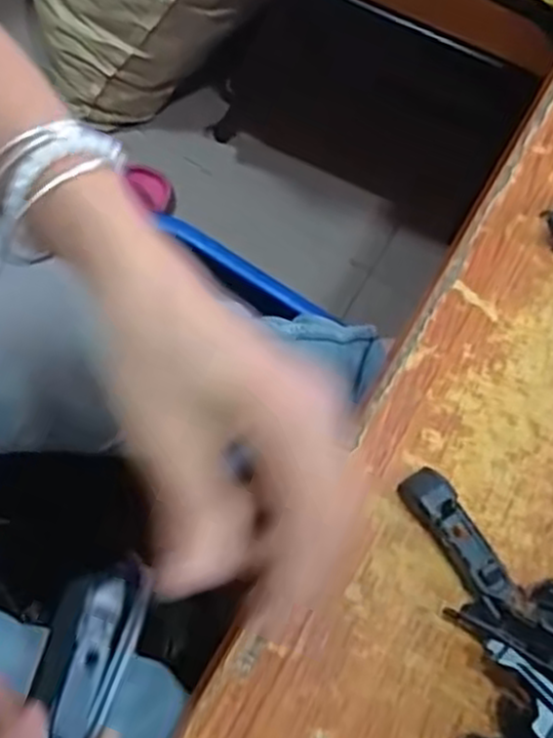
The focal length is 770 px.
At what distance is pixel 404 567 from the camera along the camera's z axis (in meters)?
0.344

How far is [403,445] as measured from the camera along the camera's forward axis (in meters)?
0.357

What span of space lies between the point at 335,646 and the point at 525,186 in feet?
0.800

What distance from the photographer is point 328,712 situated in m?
0.324

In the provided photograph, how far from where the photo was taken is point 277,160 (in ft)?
3.374

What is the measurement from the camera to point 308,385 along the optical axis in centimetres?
25.9

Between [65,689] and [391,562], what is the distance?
154 millimetres

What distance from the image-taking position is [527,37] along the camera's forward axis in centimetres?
68.5

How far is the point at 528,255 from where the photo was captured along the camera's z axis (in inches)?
15.40

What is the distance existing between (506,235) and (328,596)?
197 mm

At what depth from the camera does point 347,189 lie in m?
1.035

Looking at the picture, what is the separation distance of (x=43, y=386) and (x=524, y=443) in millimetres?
285

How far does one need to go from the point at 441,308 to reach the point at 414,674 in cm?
16.5

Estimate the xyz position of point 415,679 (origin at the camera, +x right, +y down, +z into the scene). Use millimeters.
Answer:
(58, 131, 334)

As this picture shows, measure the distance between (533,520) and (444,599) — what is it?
0.187 feet

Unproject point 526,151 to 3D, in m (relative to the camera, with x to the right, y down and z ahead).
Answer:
(0.129, -0.113, 0.405)

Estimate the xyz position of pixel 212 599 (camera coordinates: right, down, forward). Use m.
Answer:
(-0.056, 0.194, 0.658)

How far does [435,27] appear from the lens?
0.724 metres
